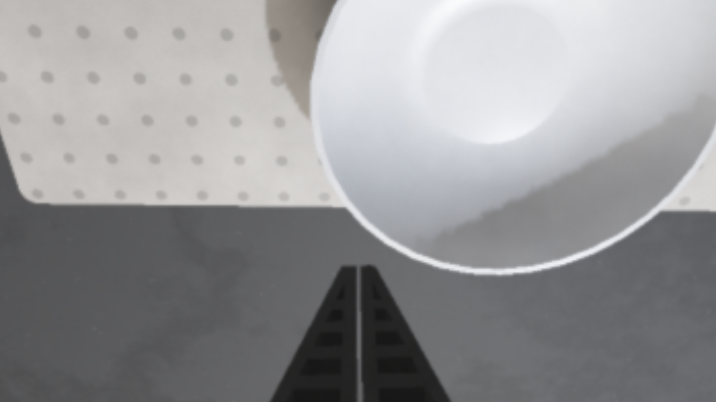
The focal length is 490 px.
The surface at 667,292 sits 28 cm from the gripper's fingertips.
The in-plane displacement between the gripper axis and the bowl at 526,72 amounts to 8 cm to the right and 0 cm up.
From the lens, the bowl is about 24 cm away.
